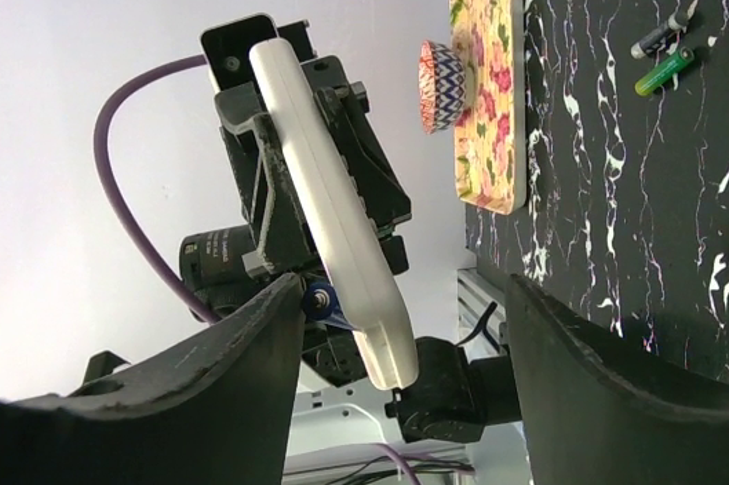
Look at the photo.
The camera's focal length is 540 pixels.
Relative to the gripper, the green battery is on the right.
